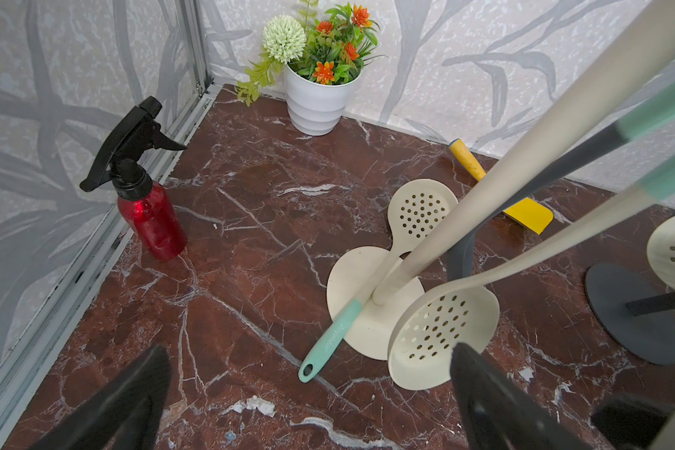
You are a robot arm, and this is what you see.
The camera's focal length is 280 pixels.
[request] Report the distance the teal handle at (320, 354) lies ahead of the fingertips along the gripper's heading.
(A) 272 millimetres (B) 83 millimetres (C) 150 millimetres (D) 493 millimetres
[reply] C
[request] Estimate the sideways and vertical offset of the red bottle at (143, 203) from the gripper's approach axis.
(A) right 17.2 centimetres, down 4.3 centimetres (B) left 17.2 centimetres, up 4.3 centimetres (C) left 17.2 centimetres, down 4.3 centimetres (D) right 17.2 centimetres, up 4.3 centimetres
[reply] C
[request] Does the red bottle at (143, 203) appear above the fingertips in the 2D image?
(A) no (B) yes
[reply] B
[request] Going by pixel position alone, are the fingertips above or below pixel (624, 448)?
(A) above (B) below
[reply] A
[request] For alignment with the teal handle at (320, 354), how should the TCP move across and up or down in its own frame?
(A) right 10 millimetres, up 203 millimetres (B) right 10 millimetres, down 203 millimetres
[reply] B
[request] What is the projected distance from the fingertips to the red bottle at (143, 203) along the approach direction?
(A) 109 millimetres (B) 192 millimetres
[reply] B
